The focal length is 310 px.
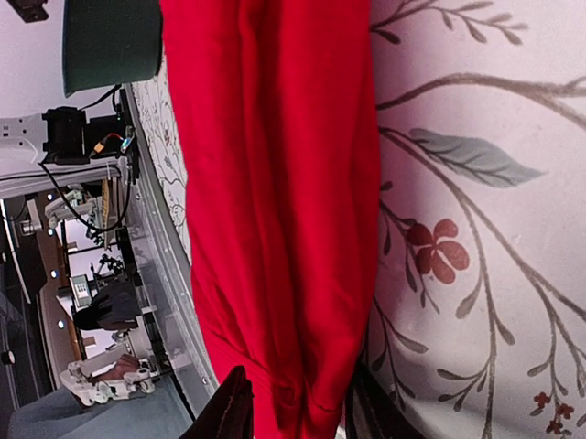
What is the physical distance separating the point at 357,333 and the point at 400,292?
1.5cm

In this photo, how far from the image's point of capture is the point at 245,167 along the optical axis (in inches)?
2.81

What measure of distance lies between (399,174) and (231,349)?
0.090 m

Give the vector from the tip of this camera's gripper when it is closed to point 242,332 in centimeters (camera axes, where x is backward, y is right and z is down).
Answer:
(-1.1, -2.0, -1.2)

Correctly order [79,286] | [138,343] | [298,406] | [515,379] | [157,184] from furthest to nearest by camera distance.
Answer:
[79,286] > [138,343] > [157,184] > [298,406] > [515,379]

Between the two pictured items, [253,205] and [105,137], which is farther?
[105,137]

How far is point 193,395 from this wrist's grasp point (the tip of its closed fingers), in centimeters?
48.7

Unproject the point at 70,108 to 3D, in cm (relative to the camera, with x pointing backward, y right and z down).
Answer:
(-37.1, -34.2, -16.6)

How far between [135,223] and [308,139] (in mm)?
595

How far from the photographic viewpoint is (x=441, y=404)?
66mm

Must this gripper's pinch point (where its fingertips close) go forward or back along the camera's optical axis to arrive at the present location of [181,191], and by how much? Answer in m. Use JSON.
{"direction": "forward", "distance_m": 0.130}

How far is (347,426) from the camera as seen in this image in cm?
9.0

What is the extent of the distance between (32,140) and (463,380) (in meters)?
0.500

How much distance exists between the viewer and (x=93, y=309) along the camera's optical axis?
91.29 inches

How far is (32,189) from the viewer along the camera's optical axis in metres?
0.591

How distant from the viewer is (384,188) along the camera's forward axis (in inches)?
2.87

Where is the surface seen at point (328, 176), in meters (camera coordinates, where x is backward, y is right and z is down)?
(-0.063, 0.007, -0.008)

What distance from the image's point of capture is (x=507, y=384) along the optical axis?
0.166ft

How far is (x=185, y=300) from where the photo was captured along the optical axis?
0.293m

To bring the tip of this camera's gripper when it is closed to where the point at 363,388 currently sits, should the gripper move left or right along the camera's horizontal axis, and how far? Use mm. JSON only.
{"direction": "right", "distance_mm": 18}

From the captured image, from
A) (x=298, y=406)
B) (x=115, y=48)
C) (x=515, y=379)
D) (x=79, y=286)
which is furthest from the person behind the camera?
(x=79, y=286)

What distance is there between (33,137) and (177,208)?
0.965 ft

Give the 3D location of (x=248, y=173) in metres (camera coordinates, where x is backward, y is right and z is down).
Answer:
(-0.072, -0.011, -0.010)

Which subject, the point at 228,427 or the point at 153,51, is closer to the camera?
the point at 228,427

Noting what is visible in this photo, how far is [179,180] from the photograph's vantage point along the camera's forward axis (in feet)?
0.738

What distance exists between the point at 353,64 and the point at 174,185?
214mm
